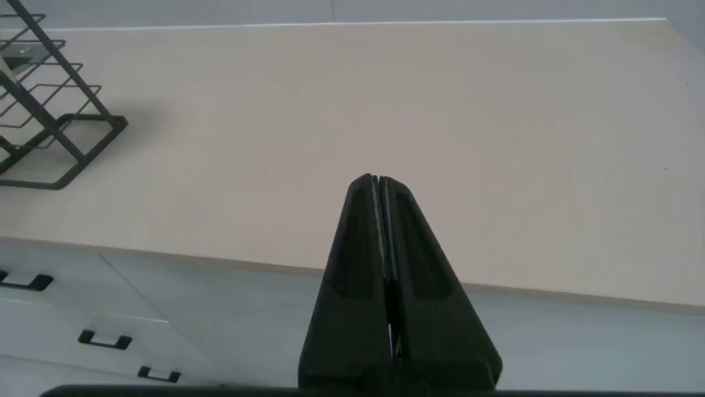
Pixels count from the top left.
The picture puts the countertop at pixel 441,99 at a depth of 21.5 inches.
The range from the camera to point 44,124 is 17.3 inches.
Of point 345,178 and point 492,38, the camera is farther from point 492,38.
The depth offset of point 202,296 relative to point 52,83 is -7.6 inches.
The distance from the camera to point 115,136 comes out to 21.2 inches.
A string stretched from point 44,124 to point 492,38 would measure 28.2 inches.
